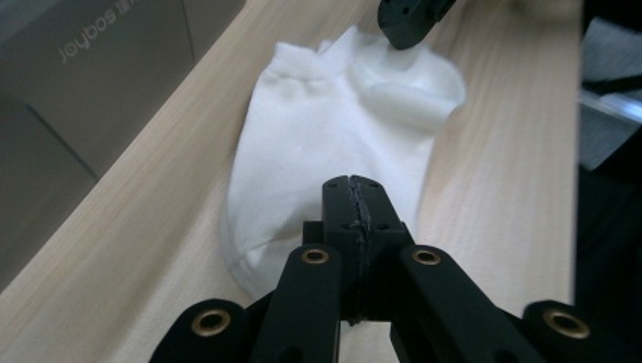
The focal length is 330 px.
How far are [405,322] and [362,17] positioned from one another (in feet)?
0.647

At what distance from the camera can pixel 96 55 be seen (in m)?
0.107

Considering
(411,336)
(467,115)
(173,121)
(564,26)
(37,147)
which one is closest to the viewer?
(411,336)

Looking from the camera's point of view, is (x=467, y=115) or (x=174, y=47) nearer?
(x=174, y=47)

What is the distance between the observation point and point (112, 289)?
121 mm

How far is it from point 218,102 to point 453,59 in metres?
0.143

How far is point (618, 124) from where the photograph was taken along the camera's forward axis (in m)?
1.197

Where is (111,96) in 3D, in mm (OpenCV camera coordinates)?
(-79, -32, 122)

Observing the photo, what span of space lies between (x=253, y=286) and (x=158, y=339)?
45 mm

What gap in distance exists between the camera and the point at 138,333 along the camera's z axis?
0.379 ft

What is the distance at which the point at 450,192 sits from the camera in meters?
0.159

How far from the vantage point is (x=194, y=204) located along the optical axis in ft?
0.457

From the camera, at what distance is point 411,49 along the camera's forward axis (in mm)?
161

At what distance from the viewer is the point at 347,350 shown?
12.2cm

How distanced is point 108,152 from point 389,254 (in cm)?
12.3

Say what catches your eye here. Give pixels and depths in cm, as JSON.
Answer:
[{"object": "translucent brown plastic compartment box", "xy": [97, 83], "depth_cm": 11.3}]

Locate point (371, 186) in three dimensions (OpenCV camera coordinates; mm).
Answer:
(15, 1, 95)

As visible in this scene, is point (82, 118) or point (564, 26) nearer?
point (82, 118)
